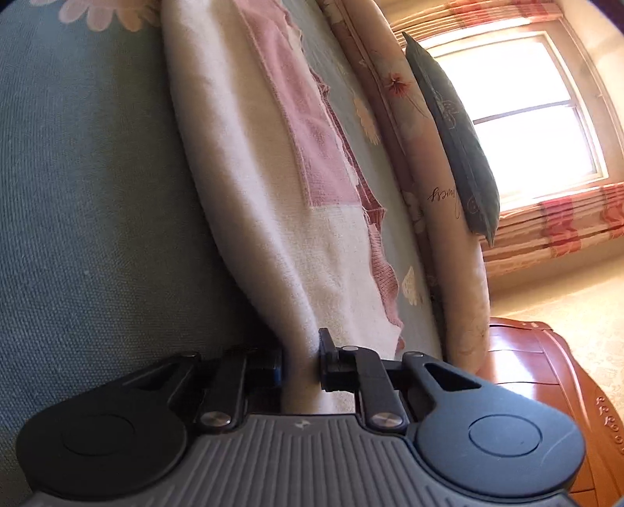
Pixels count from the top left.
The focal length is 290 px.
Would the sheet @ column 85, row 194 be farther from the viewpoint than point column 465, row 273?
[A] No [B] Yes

[A] No

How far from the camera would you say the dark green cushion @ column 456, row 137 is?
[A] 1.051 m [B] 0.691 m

[B] 0.691 m

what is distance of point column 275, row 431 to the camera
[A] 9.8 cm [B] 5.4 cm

[B] 5.4 cm

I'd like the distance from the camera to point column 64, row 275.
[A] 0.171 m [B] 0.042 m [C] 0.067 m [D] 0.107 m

[C] 0.067 m

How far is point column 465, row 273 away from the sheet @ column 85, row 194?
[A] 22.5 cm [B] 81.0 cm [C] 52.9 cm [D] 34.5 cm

[B] 81.0 cm

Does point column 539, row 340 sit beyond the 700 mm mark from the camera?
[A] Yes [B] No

[A] Yes

